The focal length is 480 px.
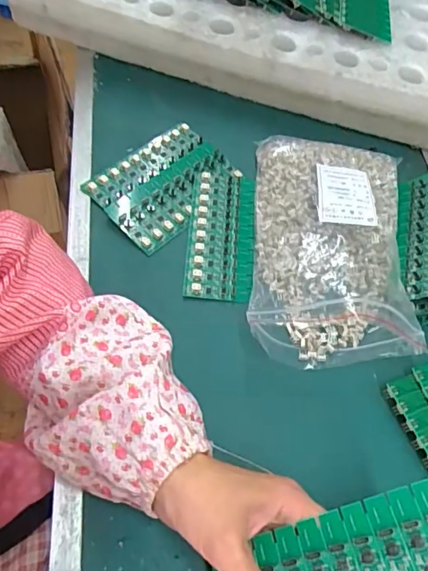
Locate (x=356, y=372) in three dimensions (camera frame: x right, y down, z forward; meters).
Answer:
(0.117, 0.072, 0.388)

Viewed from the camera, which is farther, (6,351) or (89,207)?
(89,207)

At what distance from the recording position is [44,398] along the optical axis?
340 millimetres

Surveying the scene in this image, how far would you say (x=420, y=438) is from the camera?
358mm

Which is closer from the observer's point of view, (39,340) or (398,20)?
(39,340)

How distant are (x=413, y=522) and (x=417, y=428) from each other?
11.9 cm

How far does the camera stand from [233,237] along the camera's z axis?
456mm

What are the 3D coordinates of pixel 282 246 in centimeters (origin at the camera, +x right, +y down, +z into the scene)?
(6.5, -3.7, 44.8)

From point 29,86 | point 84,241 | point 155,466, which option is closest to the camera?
point 155,466

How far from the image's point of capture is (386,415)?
373 millimetres

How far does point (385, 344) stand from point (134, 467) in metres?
0.224

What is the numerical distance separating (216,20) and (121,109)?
144 mm

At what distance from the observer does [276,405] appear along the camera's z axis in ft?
1.305

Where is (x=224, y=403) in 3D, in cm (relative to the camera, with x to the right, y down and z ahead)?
(0.9, 10.1, 40.9)

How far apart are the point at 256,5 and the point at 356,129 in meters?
0.182

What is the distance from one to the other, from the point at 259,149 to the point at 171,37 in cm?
15.7

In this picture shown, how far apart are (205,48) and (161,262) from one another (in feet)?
0.813

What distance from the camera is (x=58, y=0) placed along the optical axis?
1.750 feet

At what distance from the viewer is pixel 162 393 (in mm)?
313

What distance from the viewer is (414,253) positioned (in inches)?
16.92

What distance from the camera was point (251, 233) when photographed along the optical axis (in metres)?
0.459

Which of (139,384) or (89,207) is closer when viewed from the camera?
(139,384)

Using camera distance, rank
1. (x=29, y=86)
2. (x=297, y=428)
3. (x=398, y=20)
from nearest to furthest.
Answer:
(x=297, y=428), (x=398, y=20), (x=29, y=86)
